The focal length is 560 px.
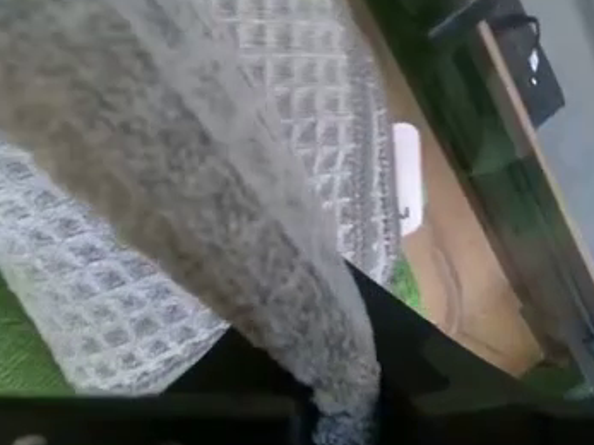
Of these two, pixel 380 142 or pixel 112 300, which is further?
pixel 380 142

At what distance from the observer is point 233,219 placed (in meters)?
0.070

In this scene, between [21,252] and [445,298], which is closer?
[21,252]

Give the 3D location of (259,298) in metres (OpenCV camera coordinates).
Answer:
(-0.005, 0.009, 0.069)

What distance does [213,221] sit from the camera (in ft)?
0.228

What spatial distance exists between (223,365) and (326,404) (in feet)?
0.042

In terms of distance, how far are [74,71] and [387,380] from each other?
54 millimetres

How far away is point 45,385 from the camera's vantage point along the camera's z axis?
0.436 ft

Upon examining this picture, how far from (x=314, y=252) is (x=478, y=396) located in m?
0.025

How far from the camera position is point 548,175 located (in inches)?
8.18

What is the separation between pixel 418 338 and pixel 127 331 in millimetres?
68

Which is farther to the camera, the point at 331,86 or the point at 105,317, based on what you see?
the point at 331,86

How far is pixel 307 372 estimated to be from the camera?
0.068 metres

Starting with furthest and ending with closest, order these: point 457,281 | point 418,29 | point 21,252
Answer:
point 457,281, point 418,29, point 21,252

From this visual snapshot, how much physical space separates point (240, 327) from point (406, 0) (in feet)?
0.455

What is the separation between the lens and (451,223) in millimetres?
206

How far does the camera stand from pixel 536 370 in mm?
232

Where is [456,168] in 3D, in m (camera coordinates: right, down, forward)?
(0.056, -0.019, 0.202)

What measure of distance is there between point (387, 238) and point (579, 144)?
10.0 cm

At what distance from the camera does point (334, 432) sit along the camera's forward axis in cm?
6.6

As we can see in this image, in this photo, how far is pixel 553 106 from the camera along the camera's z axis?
8.21 inches

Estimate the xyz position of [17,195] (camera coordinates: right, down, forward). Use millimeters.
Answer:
(-54, -5, 104)

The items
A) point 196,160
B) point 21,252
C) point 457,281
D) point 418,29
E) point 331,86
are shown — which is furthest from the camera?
point 457,281
